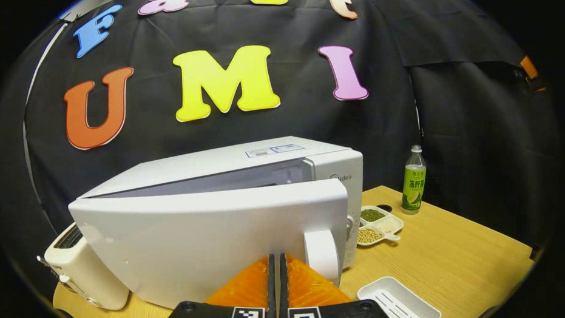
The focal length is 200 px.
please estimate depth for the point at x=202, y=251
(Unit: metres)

0.118

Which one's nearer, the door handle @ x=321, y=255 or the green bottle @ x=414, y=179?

door handle

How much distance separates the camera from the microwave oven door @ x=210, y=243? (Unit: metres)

0.118

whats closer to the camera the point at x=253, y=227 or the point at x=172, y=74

point at x=253, y=227

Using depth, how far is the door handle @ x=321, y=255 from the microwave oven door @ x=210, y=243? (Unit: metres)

0.078

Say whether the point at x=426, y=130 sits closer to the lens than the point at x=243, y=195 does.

no

